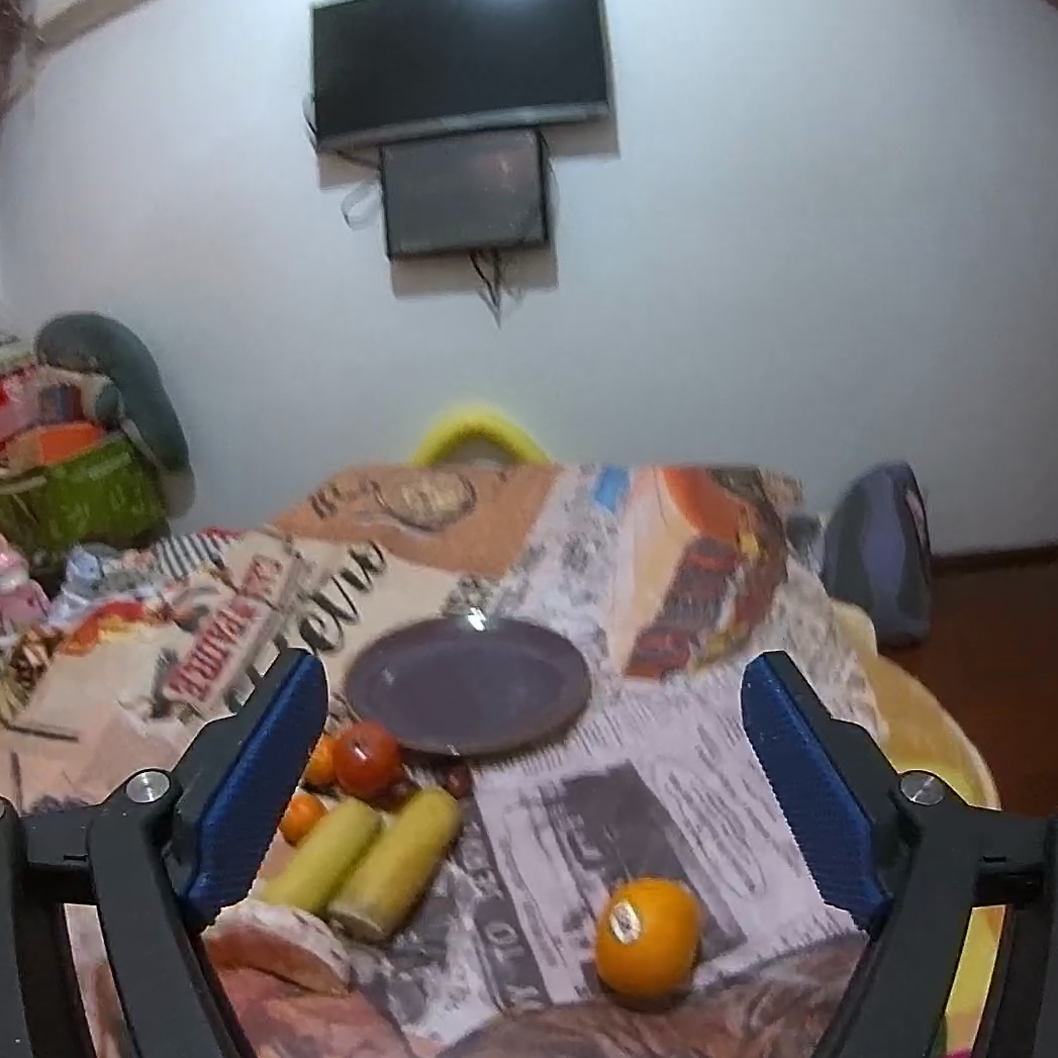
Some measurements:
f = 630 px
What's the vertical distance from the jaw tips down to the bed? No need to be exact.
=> 9 in.
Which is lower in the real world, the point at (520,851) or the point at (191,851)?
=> The point at (520,851).
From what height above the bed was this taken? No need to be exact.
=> 12 in.
